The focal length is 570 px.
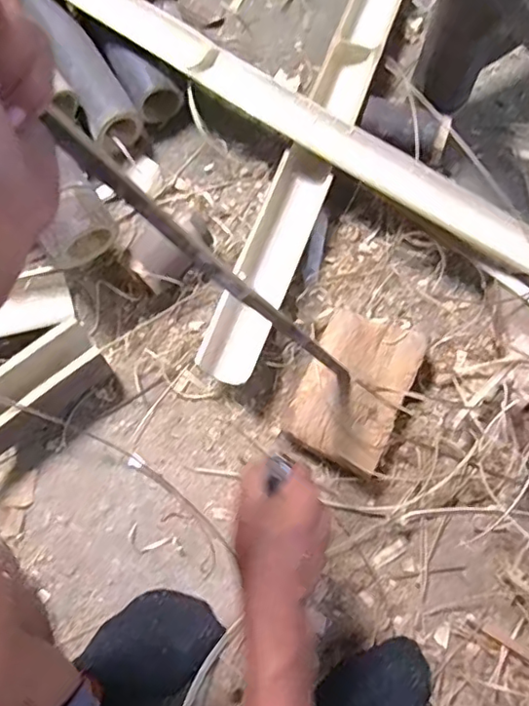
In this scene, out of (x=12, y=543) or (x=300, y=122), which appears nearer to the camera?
(x=12, y=543)

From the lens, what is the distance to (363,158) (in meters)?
0.696

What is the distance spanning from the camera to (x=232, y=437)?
2.175 ft

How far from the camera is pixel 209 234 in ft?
2.226

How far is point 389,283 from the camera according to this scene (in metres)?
0.700

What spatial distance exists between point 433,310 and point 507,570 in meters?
0.304

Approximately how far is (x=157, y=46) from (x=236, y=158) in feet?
0.516

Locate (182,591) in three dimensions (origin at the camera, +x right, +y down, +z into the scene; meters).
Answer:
(-0.089, 0.261, 0.610)

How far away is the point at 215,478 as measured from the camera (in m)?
0.648

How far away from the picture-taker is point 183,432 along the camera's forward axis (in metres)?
0.665

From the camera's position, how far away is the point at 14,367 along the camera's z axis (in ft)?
2.095

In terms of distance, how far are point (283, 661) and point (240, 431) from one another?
1.048ft

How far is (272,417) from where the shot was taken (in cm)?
66.8

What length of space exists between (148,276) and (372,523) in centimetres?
37.7

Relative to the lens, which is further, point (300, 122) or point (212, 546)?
point (300, 122)

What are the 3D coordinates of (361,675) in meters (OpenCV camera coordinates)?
(0.097, 0.321, 0.549)

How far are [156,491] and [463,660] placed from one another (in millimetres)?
375

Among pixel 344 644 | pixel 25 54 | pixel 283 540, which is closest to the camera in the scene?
pixel 25 54

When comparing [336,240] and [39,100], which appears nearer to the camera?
[39,100]

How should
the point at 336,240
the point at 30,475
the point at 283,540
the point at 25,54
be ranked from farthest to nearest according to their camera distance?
the point at 336,240
the point at 30,475
the point at 283,540
the point at 25,54

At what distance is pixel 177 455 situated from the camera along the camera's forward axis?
656 mm

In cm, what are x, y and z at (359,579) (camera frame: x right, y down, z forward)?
(10.4, 24.8, 61.2)

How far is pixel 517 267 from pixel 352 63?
0.330m
